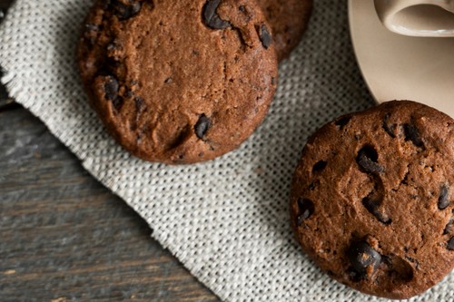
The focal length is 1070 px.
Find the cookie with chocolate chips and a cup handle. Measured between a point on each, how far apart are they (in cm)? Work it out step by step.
Cookie with chocolate chips: pixel (386, 199), depth ≈ 34.7 cm
Cup handle: pixel (417, 3), depth ≈ 33.1 cm
Difference across the image ≈ 6.4 cm
Depth difference = 34.7 − 33.1 = 1.6 cm
Total distance = √(difference across the image² + depth difference²) = √(6.4² + 1.6²) = 6.6 cm
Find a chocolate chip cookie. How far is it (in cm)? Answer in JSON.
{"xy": [178, 63], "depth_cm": 35.9}
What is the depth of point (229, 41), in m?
0.358
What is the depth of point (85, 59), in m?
0.369
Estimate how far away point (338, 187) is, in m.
0.350
